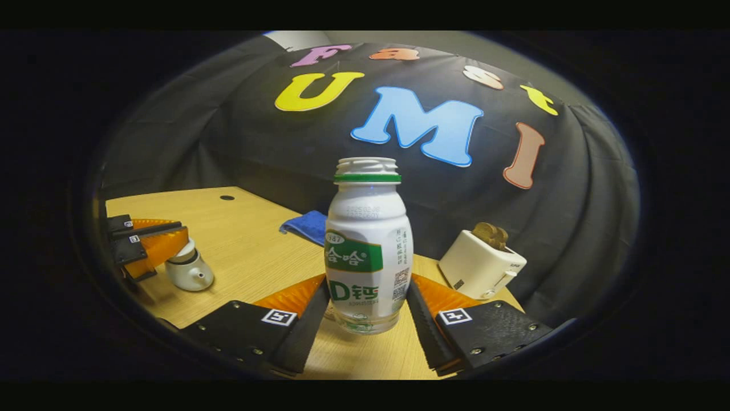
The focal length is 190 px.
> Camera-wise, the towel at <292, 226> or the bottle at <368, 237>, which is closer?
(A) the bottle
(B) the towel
A
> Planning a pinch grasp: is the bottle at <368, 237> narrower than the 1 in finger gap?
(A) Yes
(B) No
B
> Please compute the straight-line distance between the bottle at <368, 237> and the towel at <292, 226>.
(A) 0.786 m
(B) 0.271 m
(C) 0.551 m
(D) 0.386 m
D
